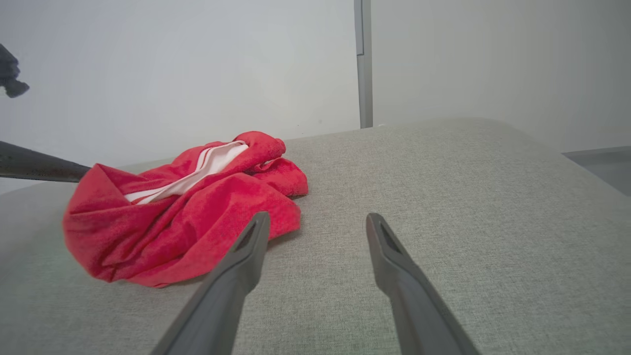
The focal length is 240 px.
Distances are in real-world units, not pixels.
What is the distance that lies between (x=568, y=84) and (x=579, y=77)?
3.2 centimetres

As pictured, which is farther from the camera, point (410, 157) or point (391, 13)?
point (391, 13)

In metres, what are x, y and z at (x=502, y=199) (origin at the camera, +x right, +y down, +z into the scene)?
(0.181, 0.023, 0.231)

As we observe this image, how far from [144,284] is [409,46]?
2.115 feet

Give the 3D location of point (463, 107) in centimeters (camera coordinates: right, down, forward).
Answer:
(39.5, -18.2, 63.6)

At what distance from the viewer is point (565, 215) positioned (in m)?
0.207

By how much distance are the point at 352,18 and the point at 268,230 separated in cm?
56.1

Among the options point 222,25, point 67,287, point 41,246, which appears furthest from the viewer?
point 222,25

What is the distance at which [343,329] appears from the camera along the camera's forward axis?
15.8cm

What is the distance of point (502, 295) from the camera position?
0.524 feet

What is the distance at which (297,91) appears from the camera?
592 mm

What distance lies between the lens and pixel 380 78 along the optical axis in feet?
1.952

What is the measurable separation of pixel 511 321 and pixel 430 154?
0.681ft

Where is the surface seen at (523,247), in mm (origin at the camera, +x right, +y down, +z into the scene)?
(165, 56, 186)

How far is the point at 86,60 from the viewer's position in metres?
0.533

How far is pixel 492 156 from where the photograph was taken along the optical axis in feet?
0.974

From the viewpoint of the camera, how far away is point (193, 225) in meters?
0.194

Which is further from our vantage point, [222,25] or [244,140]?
[222,25]

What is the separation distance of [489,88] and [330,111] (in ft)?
1.359

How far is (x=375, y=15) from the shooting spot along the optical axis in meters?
0.526

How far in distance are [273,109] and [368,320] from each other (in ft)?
1.772

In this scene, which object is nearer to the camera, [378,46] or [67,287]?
[67,287]

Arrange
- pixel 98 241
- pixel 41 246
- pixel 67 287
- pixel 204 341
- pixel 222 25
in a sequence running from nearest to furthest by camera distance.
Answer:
pixel 204 341
pixel 98 241
pixel 67 287
pixel 41 246
pixel 222 25
